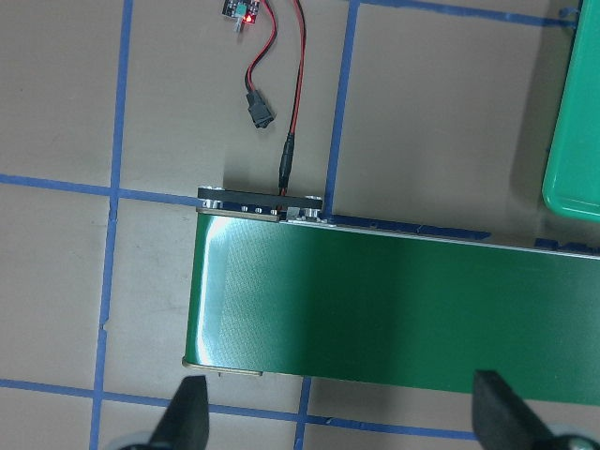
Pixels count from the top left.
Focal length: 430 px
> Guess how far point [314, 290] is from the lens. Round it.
42 cm.
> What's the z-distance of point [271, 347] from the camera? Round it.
43 cm.
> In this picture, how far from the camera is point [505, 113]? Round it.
48 cm.
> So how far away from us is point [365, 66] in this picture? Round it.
47 cm.
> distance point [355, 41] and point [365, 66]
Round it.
3 cm.
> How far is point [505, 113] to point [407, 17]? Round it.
15 cm.
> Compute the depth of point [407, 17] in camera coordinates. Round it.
47 cm.
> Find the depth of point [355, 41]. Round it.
47 cm.
